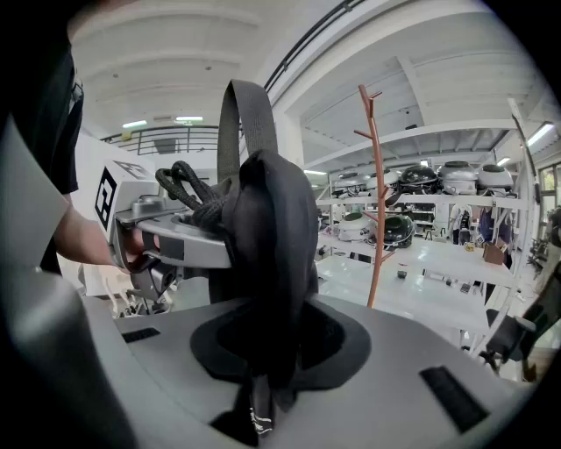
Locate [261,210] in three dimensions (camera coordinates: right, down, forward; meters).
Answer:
(-0.013, -0.011, 0.089)

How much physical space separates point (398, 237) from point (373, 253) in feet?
0.861

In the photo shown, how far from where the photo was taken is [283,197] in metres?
0.083

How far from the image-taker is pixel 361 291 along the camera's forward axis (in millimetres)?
1167

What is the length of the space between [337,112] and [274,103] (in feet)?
3.674

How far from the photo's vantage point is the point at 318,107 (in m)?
1.730

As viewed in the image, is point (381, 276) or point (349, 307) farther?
point (381, 276)

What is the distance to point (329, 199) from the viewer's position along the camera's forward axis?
1350 mm

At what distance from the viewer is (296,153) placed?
1725mm

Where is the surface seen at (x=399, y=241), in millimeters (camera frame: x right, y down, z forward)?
(1003, 129, 902)

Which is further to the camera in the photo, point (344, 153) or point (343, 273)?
point (343, 273)

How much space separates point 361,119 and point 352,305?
126.64 inches

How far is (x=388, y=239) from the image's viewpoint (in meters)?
0.955

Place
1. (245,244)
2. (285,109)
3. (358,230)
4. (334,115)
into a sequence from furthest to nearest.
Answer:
1. (334,115)
2. (285,109)
3. (358,230)
4. (245,244)

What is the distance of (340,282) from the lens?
4.708ft

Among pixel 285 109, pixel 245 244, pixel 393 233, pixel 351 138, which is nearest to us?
pixel 245 244

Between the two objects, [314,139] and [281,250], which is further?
[314,139]

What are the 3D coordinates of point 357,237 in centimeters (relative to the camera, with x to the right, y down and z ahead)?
(77.3, 11.0, 123.7)

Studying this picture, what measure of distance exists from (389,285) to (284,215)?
1608 mm

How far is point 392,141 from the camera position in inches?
28.75

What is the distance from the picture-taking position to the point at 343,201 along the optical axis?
1174 millimetres

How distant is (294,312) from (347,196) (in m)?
1.264

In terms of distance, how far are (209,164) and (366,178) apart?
173.43 inches
